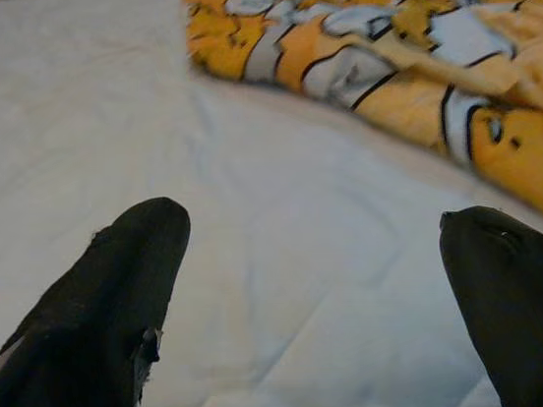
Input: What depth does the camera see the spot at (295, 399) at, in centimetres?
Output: 27 centimetres
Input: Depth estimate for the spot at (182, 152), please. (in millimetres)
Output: 444 millimetres
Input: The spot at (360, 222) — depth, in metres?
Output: 0.34 metres
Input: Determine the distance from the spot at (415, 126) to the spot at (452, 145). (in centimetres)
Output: 4 centimetres
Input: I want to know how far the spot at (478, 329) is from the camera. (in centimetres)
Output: 8 centimetres
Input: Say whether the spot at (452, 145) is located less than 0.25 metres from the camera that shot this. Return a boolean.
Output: false
